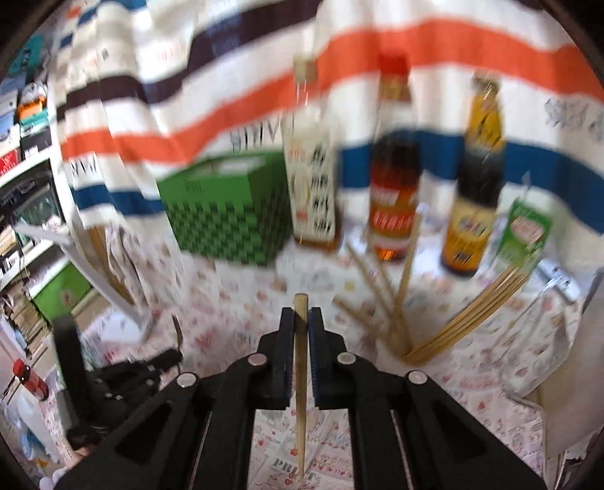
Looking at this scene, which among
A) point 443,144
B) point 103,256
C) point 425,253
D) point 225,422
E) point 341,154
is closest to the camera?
point 225,422

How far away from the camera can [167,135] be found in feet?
1.040

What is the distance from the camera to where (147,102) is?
280 millimetres

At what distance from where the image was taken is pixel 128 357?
32.6cm

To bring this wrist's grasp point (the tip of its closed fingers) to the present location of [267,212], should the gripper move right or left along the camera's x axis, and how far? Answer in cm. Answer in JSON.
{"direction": "left", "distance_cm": 4.2}

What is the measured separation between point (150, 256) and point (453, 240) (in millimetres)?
584

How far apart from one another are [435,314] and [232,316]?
0.351 metres

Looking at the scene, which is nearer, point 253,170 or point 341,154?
point 253,170

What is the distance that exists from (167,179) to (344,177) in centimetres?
24.7

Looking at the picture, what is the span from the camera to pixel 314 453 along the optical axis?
8.04 inches

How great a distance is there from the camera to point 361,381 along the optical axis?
0.066 meters

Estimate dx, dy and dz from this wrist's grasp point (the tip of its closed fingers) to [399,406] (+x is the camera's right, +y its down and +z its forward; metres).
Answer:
(0.034, 0.017, -0.066)

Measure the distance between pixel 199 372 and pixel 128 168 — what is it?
38.6 centimetres

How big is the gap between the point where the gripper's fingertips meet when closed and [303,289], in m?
0.199

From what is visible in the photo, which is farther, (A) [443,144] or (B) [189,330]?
(B) [189,330]

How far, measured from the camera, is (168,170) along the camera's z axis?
351 mm

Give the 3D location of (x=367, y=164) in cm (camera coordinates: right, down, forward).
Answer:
(8.2, -11.1, 25.9)

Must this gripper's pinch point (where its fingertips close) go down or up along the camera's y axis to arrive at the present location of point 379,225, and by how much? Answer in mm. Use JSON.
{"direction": "up", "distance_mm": 72}

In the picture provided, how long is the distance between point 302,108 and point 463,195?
0.673 ft

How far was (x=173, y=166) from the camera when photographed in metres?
0.345

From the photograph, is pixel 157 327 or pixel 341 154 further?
pixel 157 327

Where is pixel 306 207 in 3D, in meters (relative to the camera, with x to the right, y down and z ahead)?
(0.007, -0.059, 0.288)

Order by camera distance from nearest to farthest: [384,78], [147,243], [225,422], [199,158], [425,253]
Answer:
[225,422] < [384,78] < [425,253] < [199,158] < [147,243]

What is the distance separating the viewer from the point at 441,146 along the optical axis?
20.9 centimetres

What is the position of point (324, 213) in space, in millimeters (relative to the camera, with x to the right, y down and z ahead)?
(29, -52, 283)

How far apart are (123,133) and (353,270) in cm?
45.4

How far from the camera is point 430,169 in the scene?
0.235m
